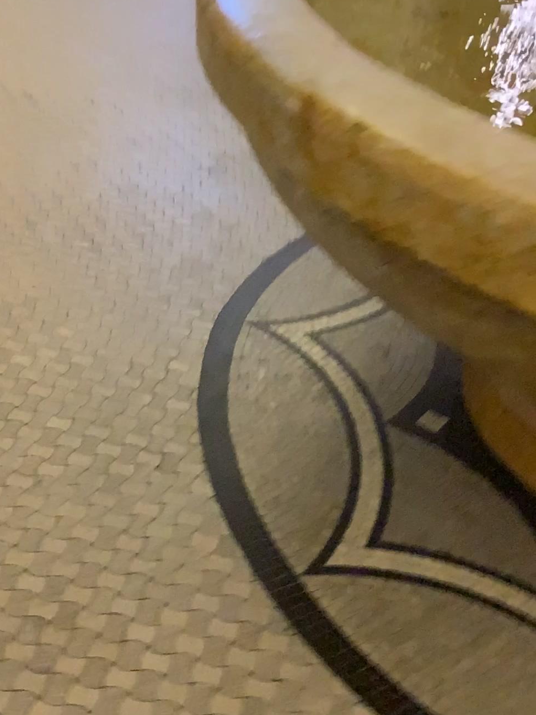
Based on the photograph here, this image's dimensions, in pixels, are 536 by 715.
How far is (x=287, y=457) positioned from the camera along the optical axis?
1603mm

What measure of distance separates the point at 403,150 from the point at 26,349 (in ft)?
3.94

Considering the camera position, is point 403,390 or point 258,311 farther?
point 258,311

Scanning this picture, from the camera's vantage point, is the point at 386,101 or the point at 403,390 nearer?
the point at 386,101

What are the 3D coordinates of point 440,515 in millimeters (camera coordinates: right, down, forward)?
(298, 272, 1502)

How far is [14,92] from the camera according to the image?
2.90m

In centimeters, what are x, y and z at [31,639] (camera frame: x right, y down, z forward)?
(-35, 42, 128)

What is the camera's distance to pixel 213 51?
1.12 metres

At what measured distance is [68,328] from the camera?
1883 mm

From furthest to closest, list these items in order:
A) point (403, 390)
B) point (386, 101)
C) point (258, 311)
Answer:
point (258, 311) → point (403, 390) → point (386, 101)

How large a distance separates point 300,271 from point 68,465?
31.0 inches

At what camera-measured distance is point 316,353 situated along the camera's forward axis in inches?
73.1

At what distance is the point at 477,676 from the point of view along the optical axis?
49.6 inches

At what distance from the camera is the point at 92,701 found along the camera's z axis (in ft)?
3.95

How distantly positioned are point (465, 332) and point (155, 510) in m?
0.76

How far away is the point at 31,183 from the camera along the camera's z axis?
2.40 m

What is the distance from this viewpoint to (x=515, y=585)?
4.55ft

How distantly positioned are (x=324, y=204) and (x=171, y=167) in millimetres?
1590

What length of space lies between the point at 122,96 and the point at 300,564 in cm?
200

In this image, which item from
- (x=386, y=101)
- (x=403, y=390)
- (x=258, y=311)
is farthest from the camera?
(x=258, y=311)

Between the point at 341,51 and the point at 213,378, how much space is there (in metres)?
0.88

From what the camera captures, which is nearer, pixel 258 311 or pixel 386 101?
pixel 386 101

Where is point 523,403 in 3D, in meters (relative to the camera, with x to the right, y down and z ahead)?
(0.47, 0.08, 1.60)
